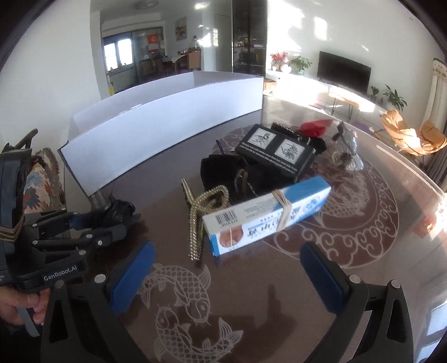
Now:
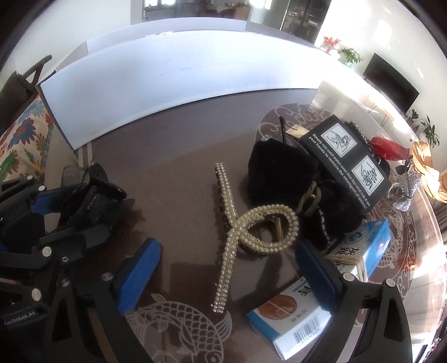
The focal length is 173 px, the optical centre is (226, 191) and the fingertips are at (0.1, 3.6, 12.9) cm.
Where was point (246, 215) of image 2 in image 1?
[199, 197]
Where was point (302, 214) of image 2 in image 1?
[241, 191]
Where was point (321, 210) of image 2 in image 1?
[249, 182]
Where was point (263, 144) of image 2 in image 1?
[206, 159]
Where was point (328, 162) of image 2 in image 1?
[256, 155]
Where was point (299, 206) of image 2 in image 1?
[235, 185]
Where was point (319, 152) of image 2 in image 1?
[248, 151]
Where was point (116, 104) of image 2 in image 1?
[111, 161]
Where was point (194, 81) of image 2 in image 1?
[162, 134]
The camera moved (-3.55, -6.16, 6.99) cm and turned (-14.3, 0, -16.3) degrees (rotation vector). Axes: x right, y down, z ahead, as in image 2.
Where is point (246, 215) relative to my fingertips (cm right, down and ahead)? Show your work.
Same point in image 1: (199, 197)
Lens distortion: small
With the camera's turn undone = (199, 197) rotated by (14.3, 0, 16.3) degrees = (204, 146)
Shift in y = 146 − 215 = -69 px
Pixels from centre = 146 − 191 = -45 px
Depth = (focal length × move down − pixels from centre × move ahead) / shift = (173 × (-6.16) − (-45) × 6.99) / (-69) = (-1065.68 − (-314.55)) / (-69) = -751.13 / (-69) = 10.9 cm
Right of the camera = (x − centre x) × depth / focal length = (246 − 226) × 10.9 / 173 = 1.3 cm
Down from the camera = (y − centre y) × depth / focal length = (215 − 191) × 10.9 / 173 = 1.5 cm
From the fingertips = (right, down, depth) − fingertips = (1.3, 1.5, 10.9) − (0.1, 3.6, 12.9) = (1.2, -2.1, -2.0) cm
If I closed now, would that point be between the fingertips? no
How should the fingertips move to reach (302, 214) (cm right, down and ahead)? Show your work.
Same point in image 1: (241, 191)
Lens distortion: small
With the camera's turn undone = (241, 191) rotated by (14.3, 0, 16.3) degrees = (247, 152)
Shift in y = 152 − 214 = -62 px
Pixels from centre = 152 − 191 = -39 px
Depth = (focal length × move down − pixels from centre × move ahead) / shift = (173 × (-6.16) − (-39) × 6.99) / (-62) = (-1065.68 − (-272.61)) / (-62) = -793.07 / (-62) = 12.8 cm
Right of the camera ≈ 6.1 cm
Down from the camera ≈ 1.9 cm
From the fingertips = (right, down, depth) − fingertips = (6.1, 1.9, 12.8) − (0.1, 3.6, 12.9) = (6.0, -1.7, -0.1) cm
If I closed now, would that point be between the fingertips? no
